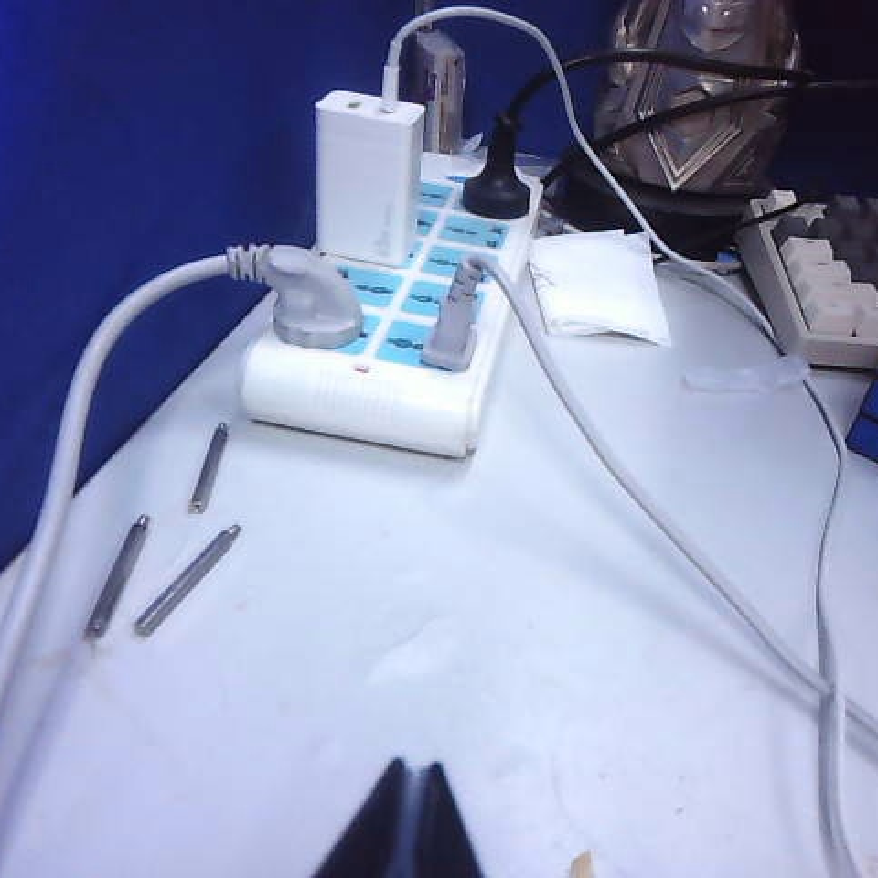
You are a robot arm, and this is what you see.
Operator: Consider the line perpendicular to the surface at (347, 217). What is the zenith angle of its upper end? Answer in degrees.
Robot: 90
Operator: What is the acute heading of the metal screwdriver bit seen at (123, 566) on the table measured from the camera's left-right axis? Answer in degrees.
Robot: 88
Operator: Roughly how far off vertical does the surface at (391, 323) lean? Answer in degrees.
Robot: 90
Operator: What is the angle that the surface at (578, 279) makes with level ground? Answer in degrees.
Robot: 3
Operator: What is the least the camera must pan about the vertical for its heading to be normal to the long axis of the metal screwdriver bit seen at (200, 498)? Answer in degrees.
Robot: 90
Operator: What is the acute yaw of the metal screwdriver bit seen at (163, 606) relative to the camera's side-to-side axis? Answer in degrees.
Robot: 67
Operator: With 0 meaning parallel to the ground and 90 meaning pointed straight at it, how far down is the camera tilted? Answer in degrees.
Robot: 38
